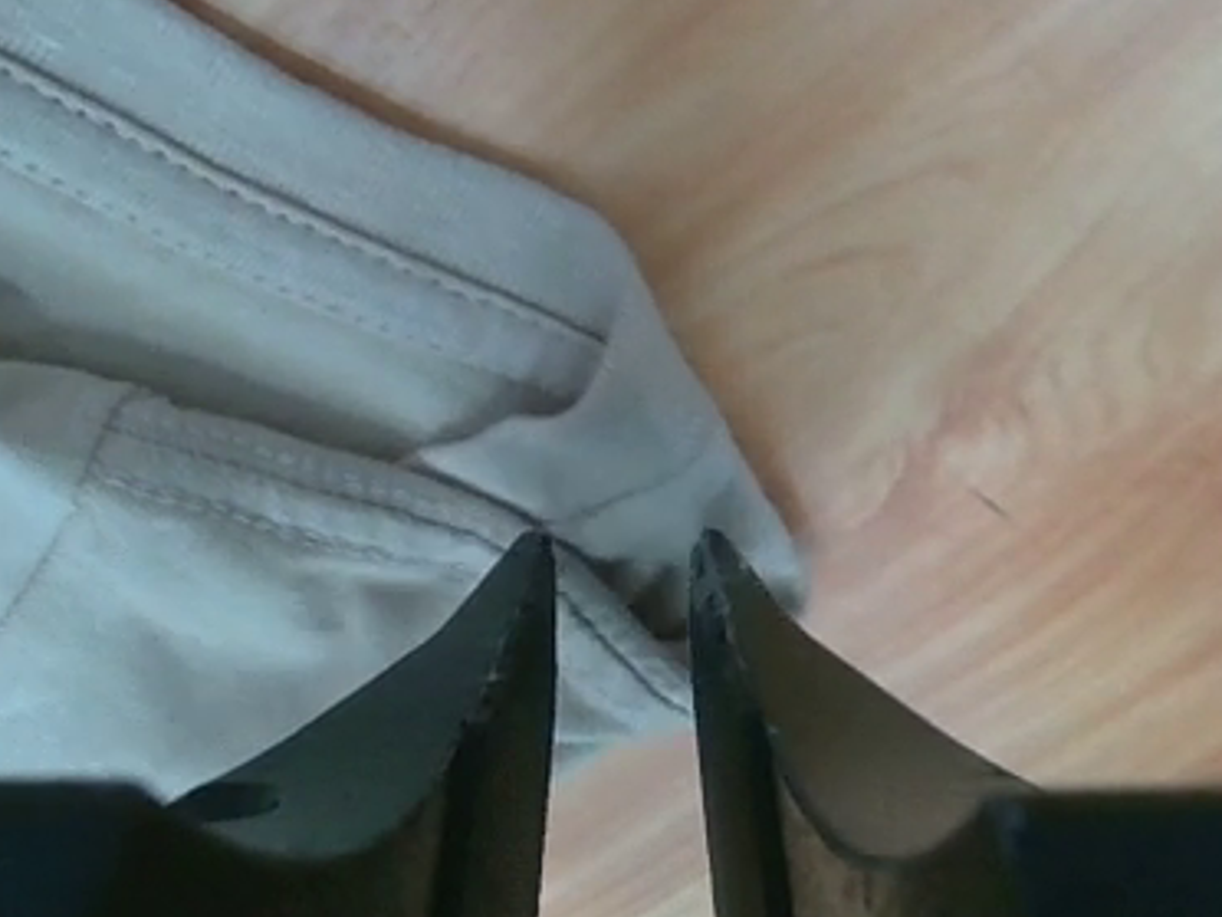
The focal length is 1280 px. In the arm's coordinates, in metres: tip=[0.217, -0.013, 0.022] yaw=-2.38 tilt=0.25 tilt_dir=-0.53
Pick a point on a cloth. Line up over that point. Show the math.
Cloth: at (73, 392)
Going straight down, the gripper lands at: (627, 537)
Offset right in the image ≈ -0.063 m
Offset up in the image ≈ 0.020 m
Image right, in the arm's axes = (cos(yaw), sin(yaw)) = (cos(-2.38), sin(-2.38)) = (-0.724, -0.690)
Image up, in the arm's axes = (-sin(yaw), cos(yaw)) = (0.690, -0.724)
Move = offset right * image right + offset up * image up = -0.063 * (-0.724, -0.690) + 0.020 * (0.690, -0.724) = (0.059, 0.029) m
Target = tip + move = (0.217, -0.013) + (0.059, 0.029) = (0.276, 0.016) m
Length of the move = sqrt(0.059^2 + 0.029^2) = 0.066 m
Lined up before the move (within 0.02 m)? 0.066 >= 0.02, so no
